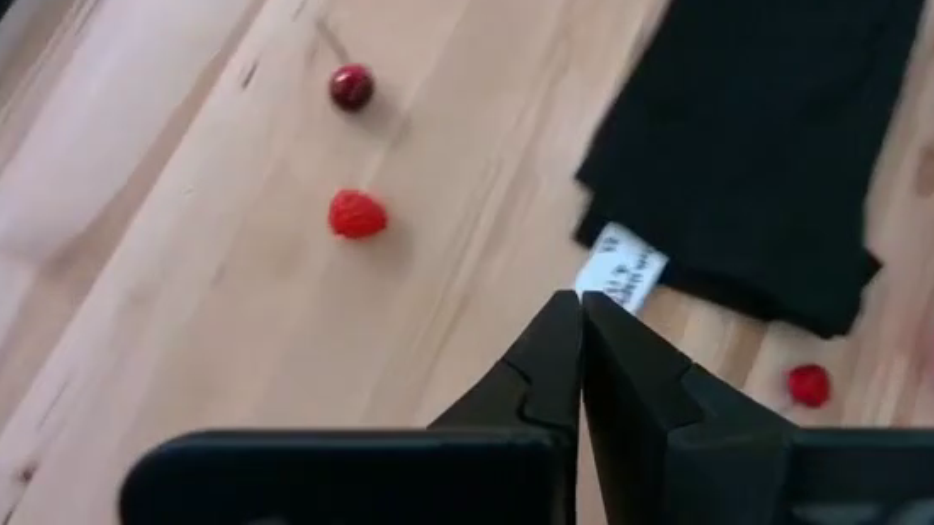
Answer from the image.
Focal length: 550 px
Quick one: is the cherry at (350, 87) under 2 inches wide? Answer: Yep
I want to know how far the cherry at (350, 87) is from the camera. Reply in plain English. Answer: Close to 10 inches.
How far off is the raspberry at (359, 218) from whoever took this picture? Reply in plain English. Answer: Looks like 10 inches.
